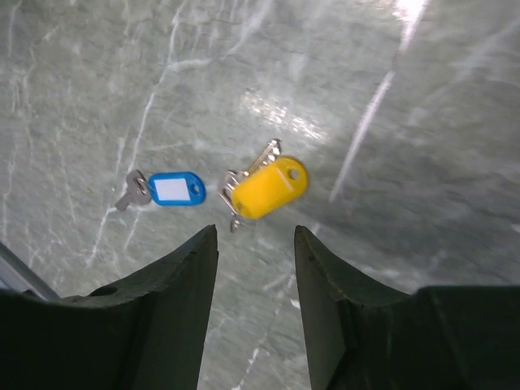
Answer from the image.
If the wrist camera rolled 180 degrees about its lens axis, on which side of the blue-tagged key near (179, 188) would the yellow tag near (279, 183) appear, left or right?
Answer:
left
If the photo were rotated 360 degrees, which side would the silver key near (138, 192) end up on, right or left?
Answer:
left
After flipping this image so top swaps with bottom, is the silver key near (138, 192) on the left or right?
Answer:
left
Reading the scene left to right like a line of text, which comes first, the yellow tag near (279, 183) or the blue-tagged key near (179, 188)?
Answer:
the blue-tagged key
